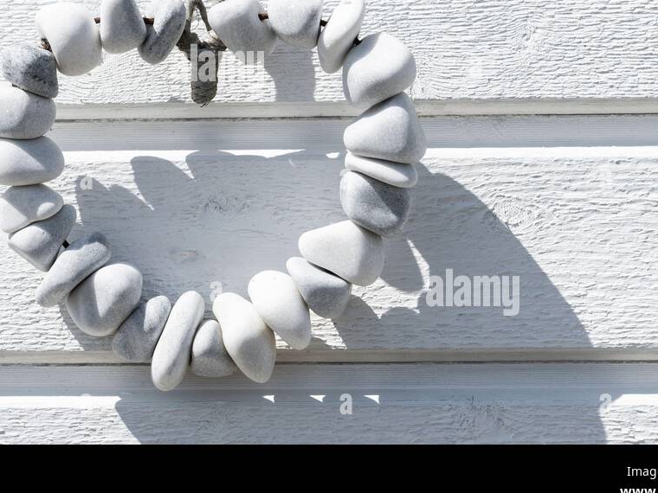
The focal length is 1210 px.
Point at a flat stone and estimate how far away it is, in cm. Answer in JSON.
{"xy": [177, 342], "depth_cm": 66.9}
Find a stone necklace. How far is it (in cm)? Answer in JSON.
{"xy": [156, 41], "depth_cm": 66.6}
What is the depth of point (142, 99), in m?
0.717
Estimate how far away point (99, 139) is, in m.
0.724
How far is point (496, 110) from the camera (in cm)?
71.8
